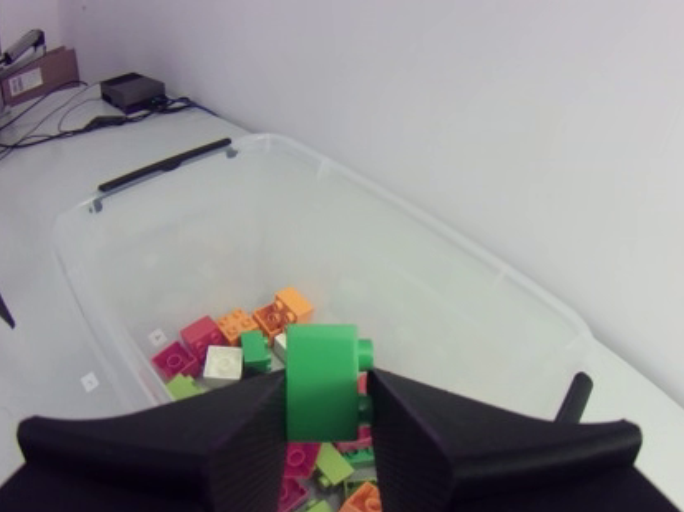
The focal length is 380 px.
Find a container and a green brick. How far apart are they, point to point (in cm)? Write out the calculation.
Container: at (316, 182), depth ≈ 26.6 cm
Green brick: at (324, 372), depth ≈ 10.0 cm
Difference in the image plane ≈ 9.6 cm
Depth difference = 26.6 − 10.0 = 16.6 cm
Total distance = √(difference in the image plane² + depth difference²) = √(9.6² + 16.6²) = 19.2 cm
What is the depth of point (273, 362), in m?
0.332
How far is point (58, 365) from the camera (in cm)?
29.6
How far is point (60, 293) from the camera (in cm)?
35.8
